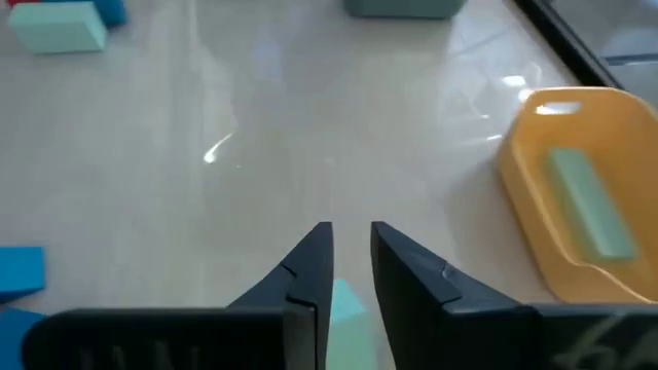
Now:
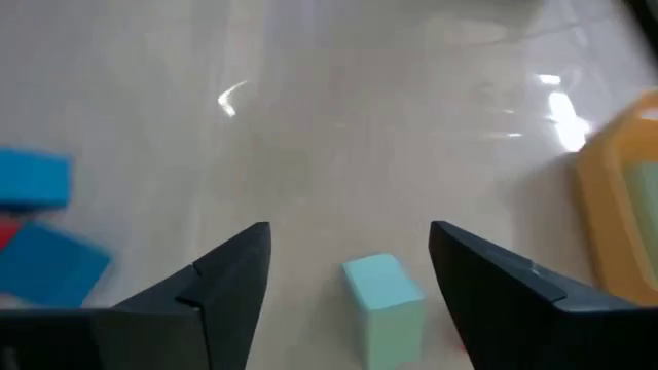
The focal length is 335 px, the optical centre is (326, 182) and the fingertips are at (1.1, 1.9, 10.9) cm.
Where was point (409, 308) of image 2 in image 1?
[358, 322]
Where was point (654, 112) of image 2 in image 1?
[546, 106]
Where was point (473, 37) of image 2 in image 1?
[400, 67]
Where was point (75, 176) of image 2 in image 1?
[50, 260]
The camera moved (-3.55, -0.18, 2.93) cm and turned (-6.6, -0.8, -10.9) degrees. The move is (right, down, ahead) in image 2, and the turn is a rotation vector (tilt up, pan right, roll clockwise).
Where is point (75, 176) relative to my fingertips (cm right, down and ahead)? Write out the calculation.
Match in image 1: (50, 260)
Lens distortion: small, but the point shifts too little to triangulate reliably
Depth ≈ 18.2 cm
Right of the camera ≈ -13.8 cm
Down from the camera ≈ -0.3 cm
Offset = (right, down, depth) − fingertips = (-13.8, -0.3, 18.2) − (1.1, 1.9, 10.9) = (-14.9, -2.2, 7.3) cm
Is that point where the fingertips would close? no
